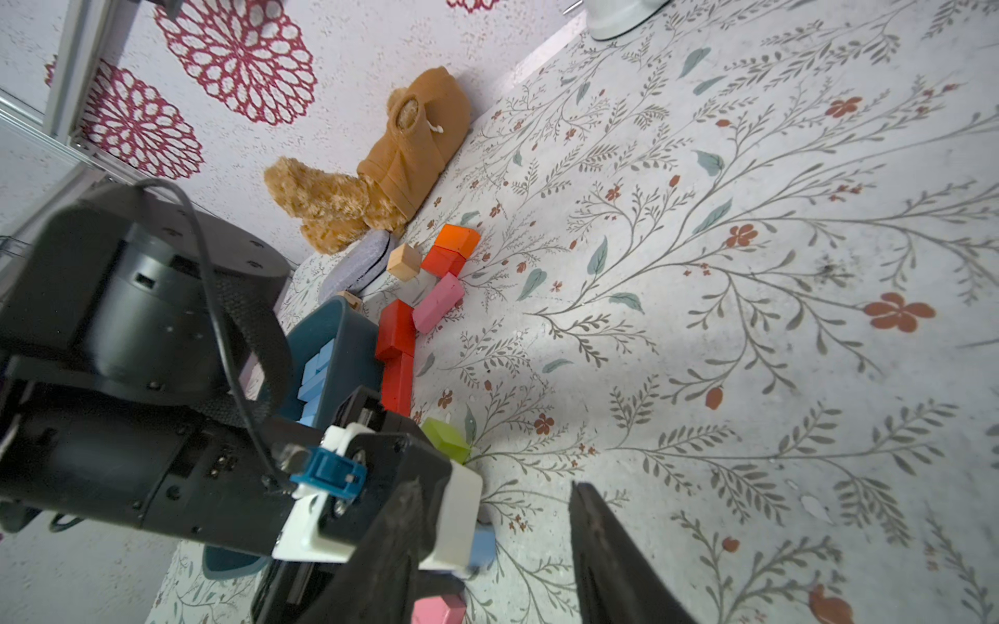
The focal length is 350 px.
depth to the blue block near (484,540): 0.215 m.
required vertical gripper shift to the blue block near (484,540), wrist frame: 0.129 m down.
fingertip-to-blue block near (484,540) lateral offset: 0.009 m left.
